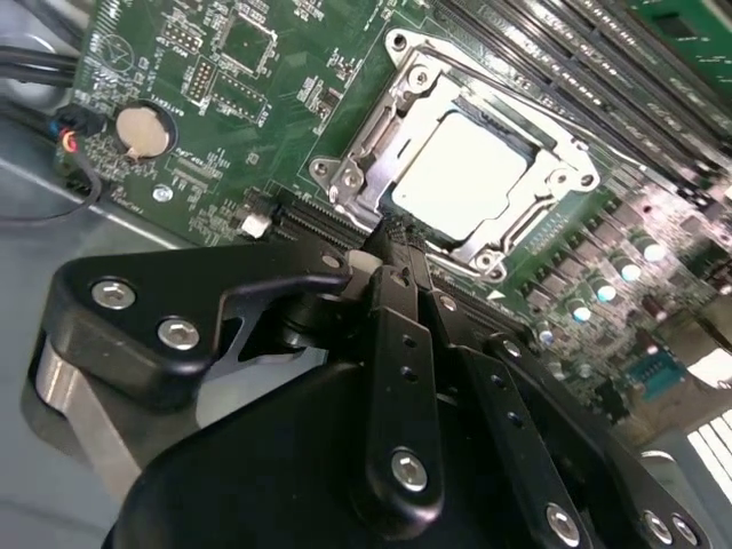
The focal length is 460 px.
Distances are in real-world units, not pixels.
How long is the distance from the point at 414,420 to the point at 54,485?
0.10 meters

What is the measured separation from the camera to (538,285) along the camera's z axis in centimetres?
21.1

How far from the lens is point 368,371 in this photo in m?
0.08

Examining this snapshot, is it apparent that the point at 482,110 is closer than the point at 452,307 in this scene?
No

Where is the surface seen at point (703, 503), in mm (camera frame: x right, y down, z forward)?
(149, 101, 197)

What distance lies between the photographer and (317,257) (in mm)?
109

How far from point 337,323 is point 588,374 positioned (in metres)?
0.19

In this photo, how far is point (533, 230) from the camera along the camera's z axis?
199mm

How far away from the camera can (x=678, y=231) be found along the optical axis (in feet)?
0.65

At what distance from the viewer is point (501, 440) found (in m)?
0.08

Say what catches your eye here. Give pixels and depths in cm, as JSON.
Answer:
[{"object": "chip", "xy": [458, 174], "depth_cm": 17.7}]

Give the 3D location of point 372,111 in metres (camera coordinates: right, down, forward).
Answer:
(0.003, -0.060, 0.170)

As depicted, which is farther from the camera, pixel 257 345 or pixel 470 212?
pixel 470 212

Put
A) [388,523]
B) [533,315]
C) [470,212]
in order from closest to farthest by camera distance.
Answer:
1. [388,523]
2. [470,212]
3. [533,315]

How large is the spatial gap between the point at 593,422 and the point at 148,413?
91mm

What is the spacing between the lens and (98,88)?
17.1 cm

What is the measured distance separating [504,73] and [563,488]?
14.1 centimetres

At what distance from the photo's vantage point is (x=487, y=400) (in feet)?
0.28
